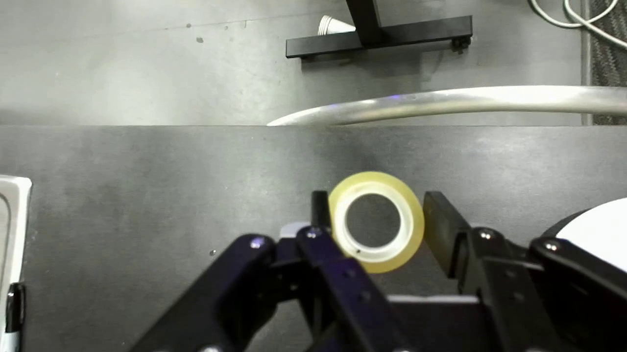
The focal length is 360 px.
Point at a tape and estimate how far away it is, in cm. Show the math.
Position in the image: (382, 258)
Endpoints: (372, 171), (383, 272)
Size in the image = √((383 − 372)² + (272 − 171)²) = 102 px
Real size ≈ 4.8 cm
Distance = focal length × real size ÷ size in the image = 360 × 4.8 ÷ 102 = 16.9 cm
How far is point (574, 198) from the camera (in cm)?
25.1
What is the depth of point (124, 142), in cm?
37.4
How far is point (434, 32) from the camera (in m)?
1.084
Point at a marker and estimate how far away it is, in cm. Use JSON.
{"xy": [16, 297], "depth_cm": 37.6}
